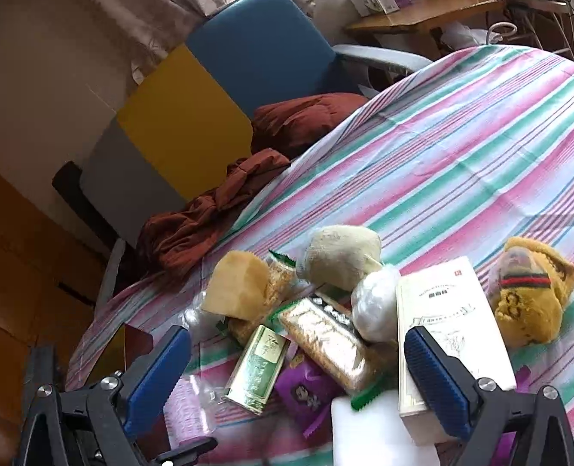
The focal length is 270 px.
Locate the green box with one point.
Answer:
(260,369)

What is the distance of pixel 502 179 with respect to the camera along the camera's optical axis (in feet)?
0.612

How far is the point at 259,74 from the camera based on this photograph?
743mm

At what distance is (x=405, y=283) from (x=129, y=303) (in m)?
0.574

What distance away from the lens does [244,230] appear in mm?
374

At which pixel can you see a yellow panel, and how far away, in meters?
(182, 122), 0.801 meters

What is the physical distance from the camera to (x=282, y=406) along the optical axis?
0.189 m

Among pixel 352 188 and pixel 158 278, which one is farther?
pixel 158 278

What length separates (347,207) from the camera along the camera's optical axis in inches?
11.30

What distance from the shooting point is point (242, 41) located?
687 millimetres

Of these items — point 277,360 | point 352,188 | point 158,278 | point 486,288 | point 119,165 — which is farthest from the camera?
point 119,165

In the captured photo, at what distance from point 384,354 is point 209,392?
0.639 feet

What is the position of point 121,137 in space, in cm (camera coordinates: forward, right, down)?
(81.1, -62.8, -37.2)

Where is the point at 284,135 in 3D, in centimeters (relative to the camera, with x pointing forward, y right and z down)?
(54.3, -0.6, -21.1)

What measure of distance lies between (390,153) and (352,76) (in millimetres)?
650

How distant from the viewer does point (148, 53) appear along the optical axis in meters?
0.767

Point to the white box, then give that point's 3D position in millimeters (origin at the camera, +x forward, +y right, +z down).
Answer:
[449,332], at (99, 75, 45)

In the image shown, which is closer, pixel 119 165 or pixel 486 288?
pixel 486 288

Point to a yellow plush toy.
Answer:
(530, 293)

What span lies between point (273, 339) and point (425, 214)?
0.177 metres

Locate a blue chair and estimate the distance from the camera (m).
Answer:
(268, 40), 0.692 m

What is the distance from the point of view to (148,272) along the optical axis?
0.482 meters
